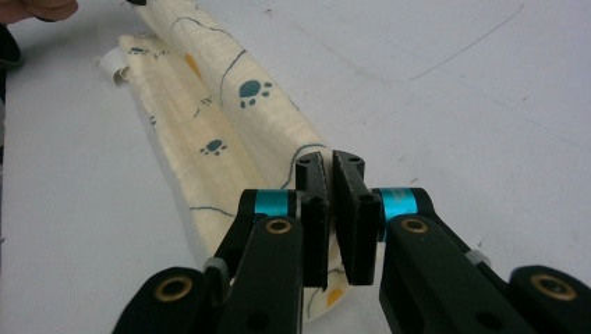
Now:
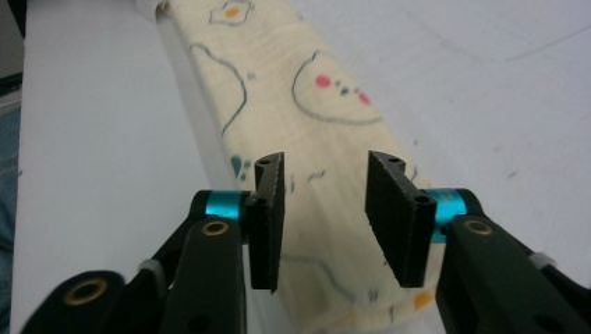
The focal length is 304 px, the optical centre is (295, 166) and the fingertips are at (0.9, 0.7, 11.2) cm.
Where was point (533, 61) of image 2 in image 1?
[432, 78]
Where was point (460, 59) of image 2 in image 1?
[372, 84]
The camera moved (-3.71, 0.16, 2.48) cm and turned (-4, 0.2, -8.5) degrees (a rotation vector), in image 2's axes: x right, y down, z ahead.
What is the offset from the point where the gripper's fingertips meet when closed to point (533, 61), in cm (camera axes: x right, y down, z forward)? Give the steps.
In image 1: (432, 78)
Lens distortion: small
Without the rotation = (432, 78) rotated by (4, -0.2, 8.5) degrees = (447, 77)
Disparity in x = 447 − 533 = -86 px
Pixels from centre = 447 − 295 = 152 px
Depth = (focal length × move right − pixels from centre × move ahead) ÷ disparity = (304 × (-3.71) − 152 × 2.48) ÷ (-86) = (-1127.84 − 376.96) ÷ (-86) = -1504.8 ÷ (-86) = 17.5 cm
Right of the camera = (x − centre x) × depth ÷ focal length = (533 − 295) × 17.5 ÷ 304 = 13.7 cm
Down from the camera = (y − centre y) × depth ÷ focal length = (61 − 166) × 17.5 ÷ 304 = -6.0 cm
Offset = (right, down, depth) − fingertips = (13.7, -6.0, 17.5) − (0.9, 0.7, 11.2) = (12.8, -6.7, 6.3) cm
Is that point where the fingertips would close? no
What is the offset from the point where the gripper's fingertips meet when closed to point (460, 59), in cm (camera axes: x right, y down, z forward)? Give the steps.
In image 1: (372, 84)
Lens distortion: small
Without the rotation = (372, 84) rotated by (4, -0.2, 8.5) degrees = (386, 74)
Disparity in x = 386 − 460 = -74 px
Pixels from centre = 386 − 295 = 91 px
Depth = (focal length × move right − pixels from centre × move ahead) ÷ disparity = (304 × (-3.71) − 91 × 2.48) ÷ (-74) = (-1127.84 − 225.68) ÷ (-74) = -1353.52 ÷ (-74) = 18.3 cm
Right of the camera ≈ 10.0 cm
Down from the camera ≈ -6.6 cm
Offset = (right, down, depth) − fingertips = (10.0, -6.6, 18.3) − (0.9, 0.7, 11.2) = (9.1, -7.3, 7.1) cm
Is that point where the fingertips would close? no
